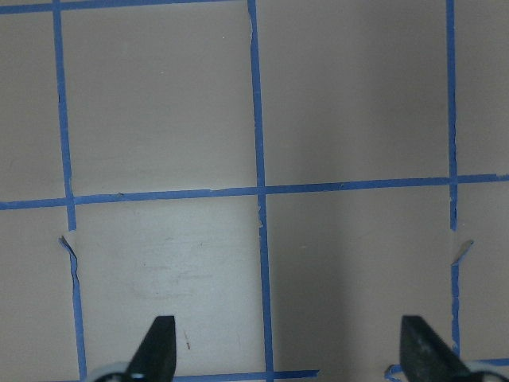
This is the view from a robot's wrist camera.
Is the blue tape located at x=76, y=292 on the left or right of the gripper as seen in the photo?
left

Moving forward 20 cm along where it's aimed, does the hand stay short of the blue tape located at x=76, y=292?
Yep

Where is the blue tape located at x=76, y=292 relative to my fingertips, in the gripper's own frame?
Left 24.2 cm, then down 10.2 cm, then forward 29.9 cm

